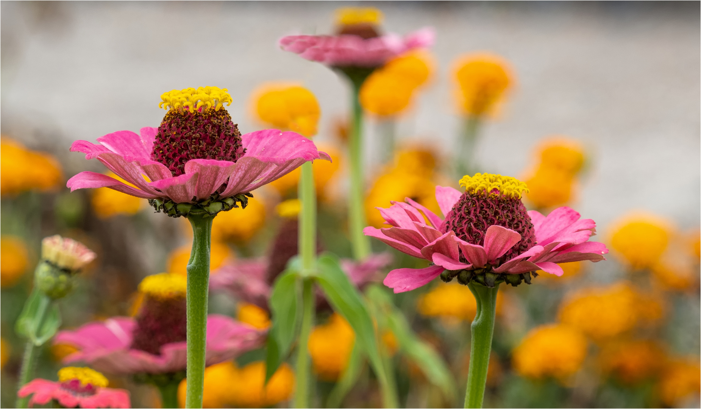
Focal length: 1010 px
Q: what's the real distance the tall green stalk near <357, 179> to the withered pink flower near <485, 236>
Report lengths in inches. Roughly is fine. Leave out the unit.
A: 6
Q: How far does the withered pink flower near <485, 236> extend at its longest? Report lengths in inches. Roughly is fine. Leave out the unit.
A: 2
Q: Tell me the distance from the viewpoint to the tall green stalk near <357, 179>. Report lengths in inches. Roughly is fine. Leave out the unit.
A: 16
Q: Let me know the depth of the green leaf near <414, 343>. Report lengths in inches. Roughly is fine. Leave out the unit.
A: 16
